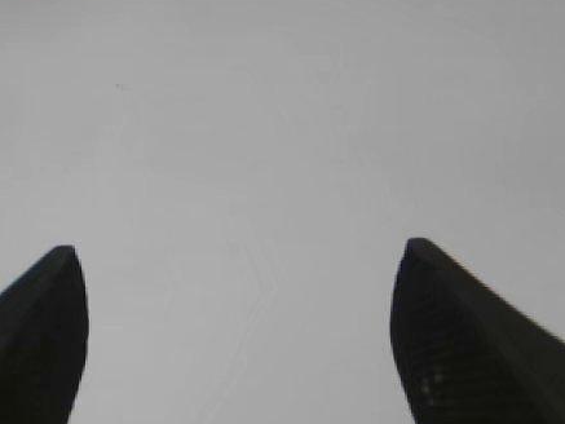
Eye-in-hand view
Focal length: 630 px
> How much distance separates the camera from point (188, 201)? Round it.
Estimated at 41 cm.
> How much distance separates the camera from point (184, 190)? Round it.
Estimated at 41 cm.
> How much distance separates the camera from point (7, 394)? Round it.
Estimated at 8 cm.
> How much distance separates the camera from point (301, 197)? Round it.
Estimated at 41 cm.
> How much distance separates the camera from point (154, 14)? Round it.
Estimated at 50 cm.
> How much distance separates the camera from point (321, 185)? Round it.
Estimated at 41 cm.
